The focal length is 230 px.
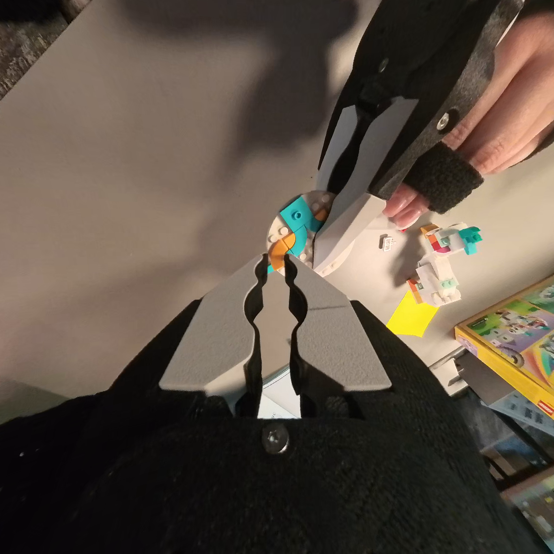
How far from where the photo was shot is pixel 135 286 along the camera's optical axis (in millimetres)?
213

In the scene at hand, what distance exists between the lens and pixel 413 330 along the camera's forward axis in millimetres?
359

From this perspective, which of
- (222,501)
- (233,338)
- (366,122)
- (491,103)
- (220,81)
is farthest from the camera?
(220,81)

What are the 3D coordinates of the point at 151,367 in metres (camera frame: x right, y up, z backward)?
(-0.038, -0.027, -0.070)

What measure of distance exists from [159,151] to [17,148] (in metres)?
0.084

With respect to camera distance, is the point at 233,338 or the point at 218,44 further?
the point at 218,44

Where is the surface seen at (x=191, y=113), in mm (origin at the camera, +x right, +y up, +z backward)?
(-60, 113, -161)

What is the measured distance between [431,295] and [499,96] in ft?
0.674

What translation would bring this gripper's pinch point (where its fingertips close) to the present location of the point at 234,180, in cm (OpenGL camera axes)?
(-3.4, 6.5, -3.6)

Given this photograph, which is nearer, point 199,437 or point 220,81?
point 199,437

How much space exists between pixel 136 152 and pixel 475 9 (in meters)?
0.188

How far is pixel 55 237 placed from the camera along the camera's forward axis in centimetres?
17.8

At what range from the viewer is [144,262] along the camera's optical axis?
20.4cm

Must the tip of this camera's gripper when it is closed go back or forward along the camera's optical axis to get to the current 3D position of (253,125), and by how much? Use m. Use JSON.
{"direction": "forward", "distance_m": 0.020}

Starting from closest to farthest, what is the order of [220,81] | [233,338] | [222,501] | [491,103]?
[222,501] < [233,338] < [491,103] < [220,81]

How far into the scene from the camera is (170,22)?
5.40 inches

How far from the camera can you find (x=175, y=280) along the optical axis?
220mm

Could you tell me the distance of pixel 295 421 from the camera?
53 millimetres

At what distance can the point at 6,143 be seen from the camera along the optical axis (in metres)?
0.145

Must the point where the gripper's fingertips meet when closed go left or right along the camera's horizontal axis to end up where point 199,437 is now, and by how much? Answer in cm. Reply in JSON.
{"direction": "left", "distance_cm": 1.6}

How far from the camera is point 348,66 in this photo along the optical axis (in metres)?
0.170

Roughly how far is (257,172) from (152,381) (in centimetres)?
17.1

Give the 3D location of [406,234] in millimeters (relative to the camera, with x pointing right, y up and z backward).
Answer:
(146, 48, -262)

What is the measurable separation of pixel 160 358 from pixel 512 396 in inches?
101.37

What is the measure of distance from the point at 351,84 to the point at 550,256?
0.428 meters

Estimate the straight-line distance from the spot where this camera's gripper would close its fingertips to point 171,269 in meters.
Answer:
0.114

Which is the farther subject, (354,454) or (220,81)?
(220,81)
